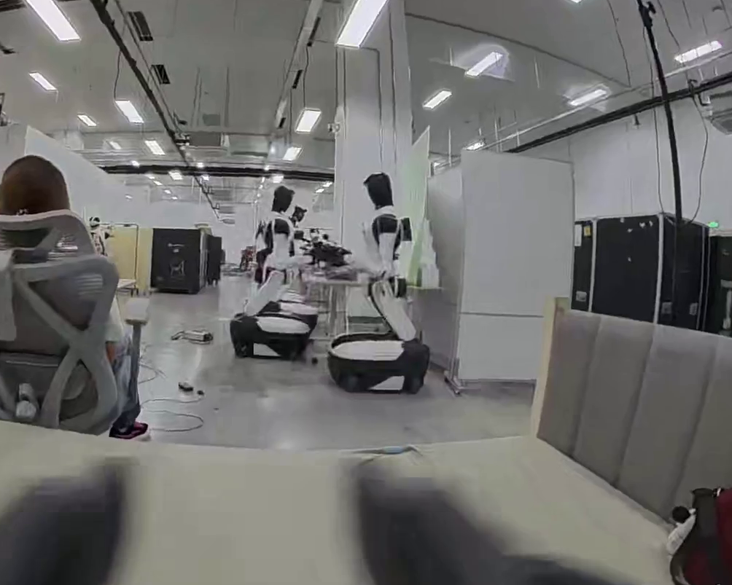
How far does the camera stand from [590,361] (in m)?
0.909

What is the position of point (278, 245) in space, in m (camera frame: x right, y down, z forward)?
(-0.740, -0.405, 3.460)

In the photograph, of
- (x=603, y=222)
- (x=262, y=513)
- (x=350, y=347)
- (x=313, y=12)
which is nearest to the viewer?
(x=262, y=513)

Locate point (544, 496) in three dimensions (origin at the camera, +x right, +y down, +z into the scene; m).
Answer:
(0.391, 0.406, 0.759)

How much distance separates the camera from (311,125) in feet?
22.075

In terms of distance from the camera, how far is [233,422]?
2077mm

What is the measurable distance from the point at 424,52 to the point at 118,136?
19.196 ft

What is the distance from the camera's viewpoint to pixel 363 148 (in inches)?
227.83

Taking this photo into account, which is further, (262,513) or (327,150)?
(327,150)

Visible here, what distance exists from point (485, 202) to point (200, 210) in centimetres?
595.0

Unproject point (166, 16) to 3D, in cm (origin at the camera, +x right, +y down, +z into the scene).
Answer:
(-284.8, -442.5, 503.4)

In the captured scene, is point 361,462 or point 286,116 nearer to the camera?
point 361,462

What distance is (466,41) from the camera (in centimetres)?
626.7

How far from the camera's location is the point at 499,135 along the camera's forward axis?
7.334 m

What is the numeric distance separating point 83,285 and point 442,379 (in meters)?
2.984

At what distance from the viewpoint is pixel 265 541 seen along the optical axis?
0.564 meters

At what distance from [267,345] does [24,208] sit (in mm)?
2869

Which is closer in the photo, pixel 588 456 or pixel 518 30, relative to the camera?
pixel 588 456

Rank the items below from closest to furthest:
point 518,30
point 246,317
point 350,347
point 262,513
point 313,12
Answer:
point 262,513 → point 350,347 → point 246,317 → point 313,12 → point 518,30

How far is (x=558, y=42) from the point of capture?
6168mm

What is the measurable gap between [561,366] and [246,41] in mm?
6985

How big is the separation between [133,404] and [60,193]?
2.647ft

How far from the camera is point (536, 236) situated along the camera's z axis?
3.071 metres
